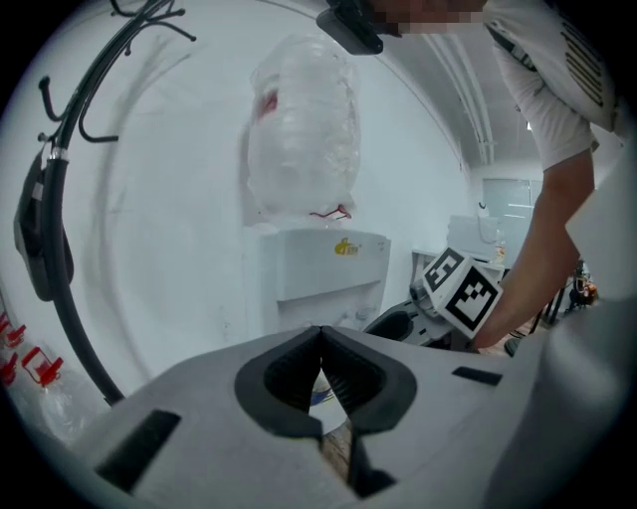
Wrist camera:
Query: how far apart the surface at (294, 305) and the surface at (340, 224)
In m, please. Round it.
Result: 0.19 m
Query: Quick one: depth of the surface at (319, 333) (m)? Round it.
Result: 0.10 m
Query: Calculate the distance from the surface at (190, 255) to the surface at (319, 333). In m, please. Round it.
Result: 0.44 m
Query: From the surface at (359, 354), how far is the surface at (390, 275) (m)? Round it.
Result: 0.92 m
